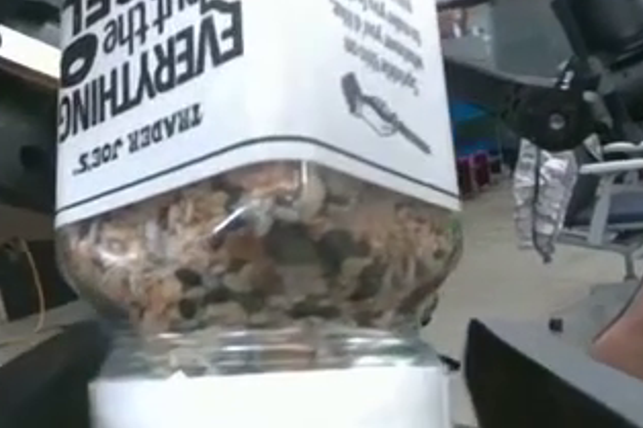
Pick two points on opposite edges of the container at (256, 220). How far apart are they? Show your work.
True size ≈ 5.5 cm
Edges: (58, 179), (455, 179)
Apparent size = 455 - 58 = 397 px
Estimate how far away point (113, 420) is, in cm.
8.1
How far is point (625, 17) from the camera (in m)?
0.590
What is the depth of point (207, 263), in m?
0.079
